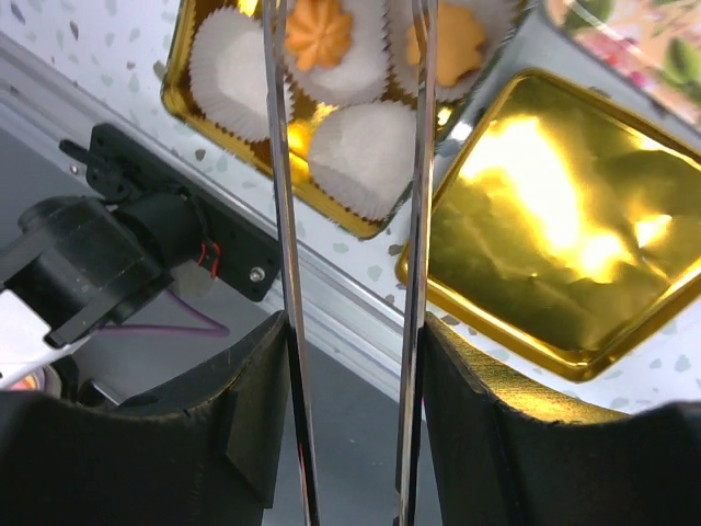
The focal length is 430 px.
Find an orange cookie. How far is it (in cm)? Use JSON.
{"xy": [318, 38], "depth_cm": 25.1}
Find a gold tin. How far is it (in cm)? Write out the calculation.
Pixel: (565, 224)
Edge pixels: (508, 347), (638, 117)
Size in the image = sqrt((638 - 508)**2 + (347 - 117)**2) = 264 px
Actual size ~ 18.1 cm
Distance from the camera = focal length * actual size / size in the image = 430 * 18.1 / 264 = 29.5 cm
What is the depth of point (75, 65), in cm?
35.1
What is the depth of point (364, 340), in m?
0.395
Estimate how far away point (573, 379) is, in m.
0.331
